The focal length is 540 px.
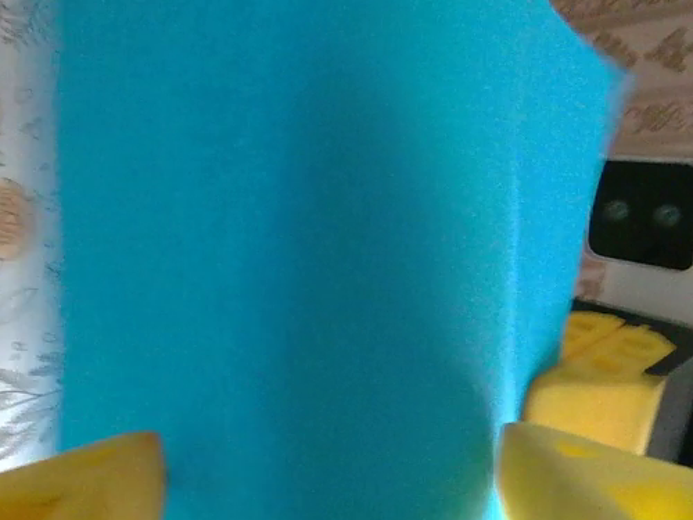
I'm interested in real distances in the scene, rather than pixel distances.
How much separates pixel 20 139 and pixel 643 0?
671 millimetres

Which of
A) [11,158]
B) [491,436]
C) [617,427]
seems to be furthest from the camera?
[11,158]

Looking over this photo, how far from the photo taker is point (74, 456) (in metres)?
0.079

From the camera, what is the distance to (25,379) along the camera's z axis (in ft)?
0.647

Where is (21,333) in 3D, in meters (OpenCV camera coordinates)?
(-0.122, 0.028, 0.196)

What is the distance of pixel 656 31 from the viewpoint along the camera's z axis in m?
0.617

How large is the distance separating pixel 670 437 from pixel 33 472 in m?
0.179

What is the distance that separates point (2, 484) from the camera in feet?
0.232

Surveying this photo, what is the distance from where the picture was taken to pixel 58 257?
209 mm

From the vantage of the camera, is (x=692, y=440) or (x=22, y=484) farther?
(x=692, y=440)

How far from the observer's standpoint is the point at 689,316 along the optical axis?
20.6 cm

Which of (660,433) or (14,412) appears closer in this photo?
(660,433)

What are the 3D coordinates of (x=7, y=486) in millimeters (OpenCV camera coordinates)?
(-46, 31, 71)

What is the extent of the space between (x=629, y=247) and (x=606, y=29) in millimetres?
536

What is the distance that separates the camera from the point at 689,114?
24.01 inches

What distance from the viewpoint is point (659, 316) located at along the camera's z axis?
0.699 ft

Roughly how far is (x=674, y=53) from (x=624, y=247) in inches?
20.51

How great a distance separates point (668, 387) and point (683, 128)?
0.563 m

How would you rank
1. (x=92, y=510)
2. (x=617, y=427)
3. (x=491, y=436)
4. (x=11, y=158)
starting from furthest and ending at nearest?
(x=11, y=158) → (x=617, y=427) → (x=491, y=436) → (x=92, y=510)

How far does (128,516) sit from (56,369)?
0.157 meters

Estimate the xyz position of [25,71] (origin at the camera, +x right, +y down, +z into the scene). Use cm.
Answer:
(-12.2, -7.2, 19.7)

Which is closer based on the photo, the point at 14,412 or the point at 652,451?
the point at 652,451

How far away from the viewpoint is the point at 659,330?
192 millimetres
